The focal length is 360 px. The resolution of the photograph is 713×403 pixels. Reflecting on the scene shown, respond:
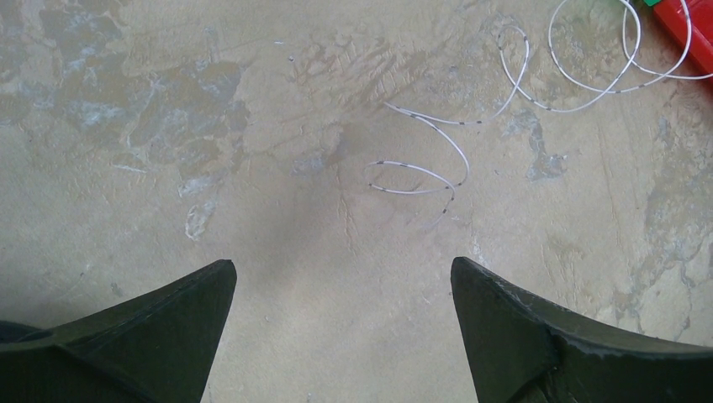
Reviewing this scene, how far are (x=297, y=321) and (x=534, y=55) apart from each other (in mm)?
258

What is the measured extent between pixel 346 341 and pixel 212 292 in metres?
0.139

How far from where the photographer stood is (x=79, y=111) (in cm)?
21.7

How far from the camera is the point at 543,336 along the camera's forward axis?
7.6 centimetres

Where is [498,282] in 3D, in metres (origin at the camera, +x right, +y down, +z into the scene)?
(0.042, 0.024, 0.111)

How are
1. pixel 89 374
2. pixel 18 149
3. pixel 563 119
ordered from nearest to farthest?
1. pixel 89 374
2. pixel 18 149
3. pixel 563 119

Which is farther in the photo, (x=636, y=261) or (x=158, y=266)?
(x=636, y=261)

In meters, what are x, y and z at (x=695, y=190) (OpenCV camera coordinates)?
(0.273, -0.012, 0.292)

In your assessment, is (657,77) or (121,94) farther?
(657,77)

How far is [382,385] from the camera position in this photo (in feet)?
0.801

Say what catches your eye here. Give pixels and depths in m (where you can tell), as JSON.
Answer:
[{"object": "table", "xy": [127, 211], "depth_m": 0.220}, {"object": "white cable", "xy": [455, 123]}]

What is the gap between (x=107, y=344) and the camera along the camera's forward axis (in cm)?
7.2

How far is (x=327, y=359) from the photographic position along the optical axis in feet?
0.782

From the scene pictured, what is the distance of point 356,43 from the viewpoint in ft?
0.811

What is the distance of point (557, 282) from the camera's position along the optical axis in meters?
0.269

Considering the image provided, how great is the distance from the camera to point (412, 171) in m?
0.252

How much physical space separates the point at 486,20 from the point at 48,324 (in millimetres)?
350

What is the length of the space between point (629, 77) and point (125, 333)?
36.0 centimetres
